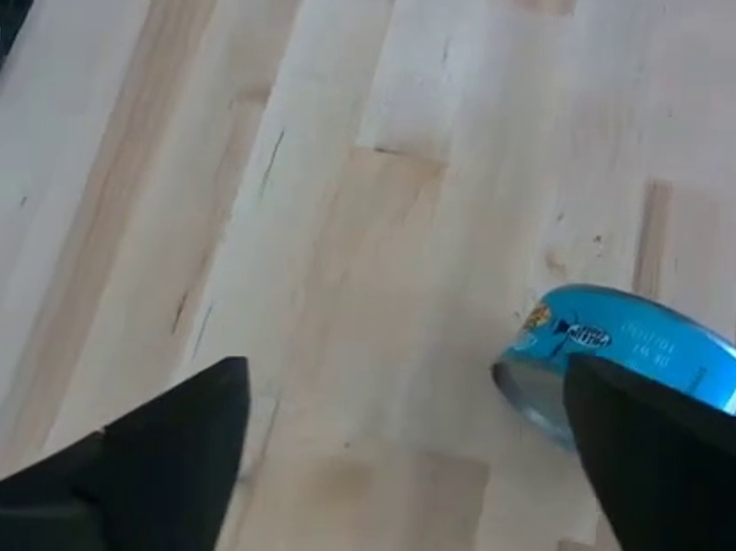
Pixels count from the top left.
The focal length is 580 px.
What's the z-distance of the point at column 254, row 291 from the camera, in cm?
25.0 centimetres, roughly.
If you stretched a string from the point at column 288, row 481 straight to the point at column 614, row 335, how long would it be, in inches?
About 5.4 inches.
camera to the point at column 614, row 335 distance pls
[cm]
The depth is 15.9 centimetres.
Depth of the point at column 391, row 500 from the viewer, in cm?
22.2 centimetres, roughly.
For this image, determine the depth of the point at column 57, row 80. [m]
0.287 metres, roughly.
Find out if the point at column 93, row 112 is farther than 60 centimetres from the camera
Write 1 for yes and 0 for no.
0
